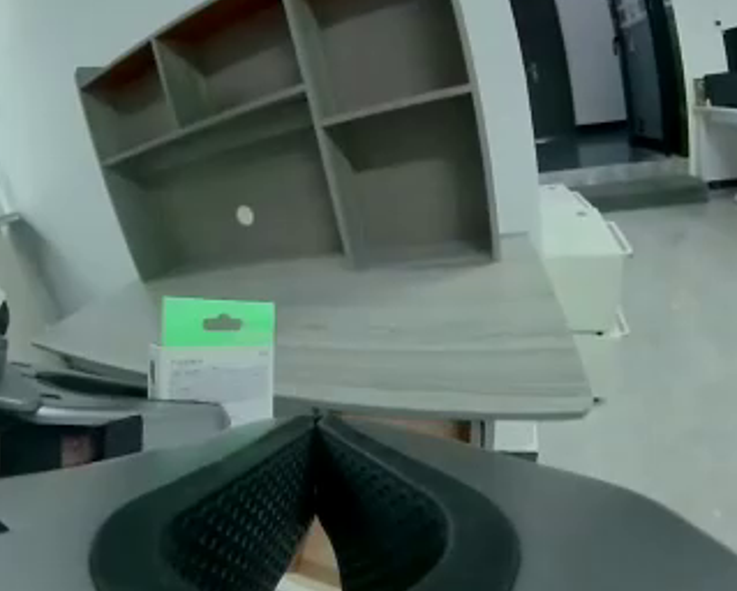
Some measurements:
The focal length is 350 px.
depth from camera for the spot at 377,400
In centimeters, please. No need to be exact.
34 centimeters
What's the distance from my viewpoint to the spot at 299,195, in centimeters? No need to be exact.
73 centimeters
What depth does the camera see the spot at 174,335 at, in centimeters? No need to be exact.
16 centimeters
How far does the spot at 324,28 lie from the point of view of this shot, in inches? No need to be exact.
21 inches
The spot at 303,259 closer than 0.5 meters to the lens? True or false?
false
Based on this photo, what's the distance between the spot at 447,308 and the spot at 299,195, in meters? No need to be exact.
0.44 meters
